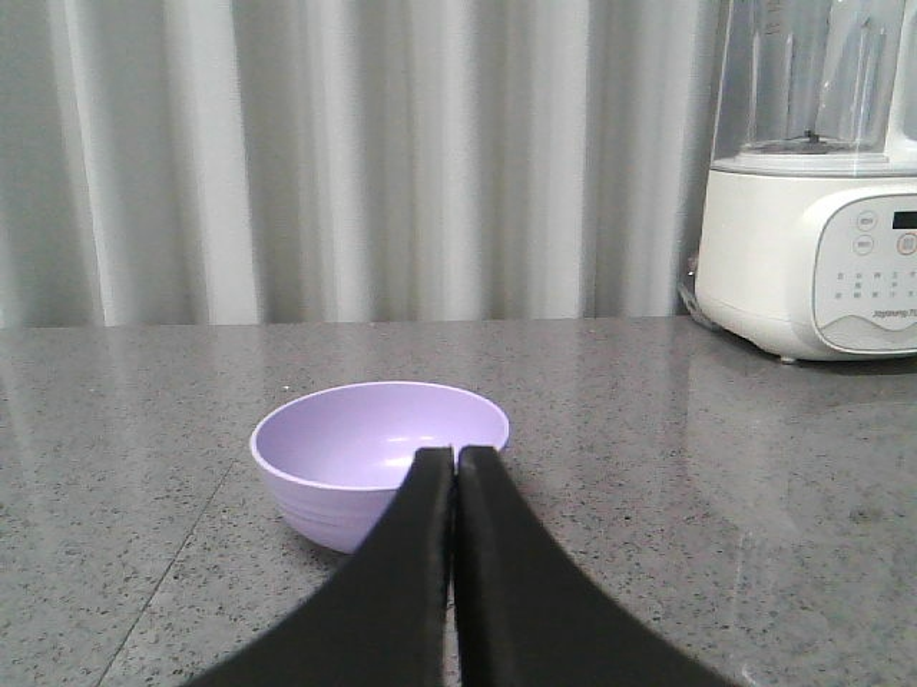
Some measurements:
[INFO] sideways offset of the bowl from fingertips (m; positive means left): +0.069
[INFO] approach-axis distance from the gripper tips to the bowl (m): 0.256
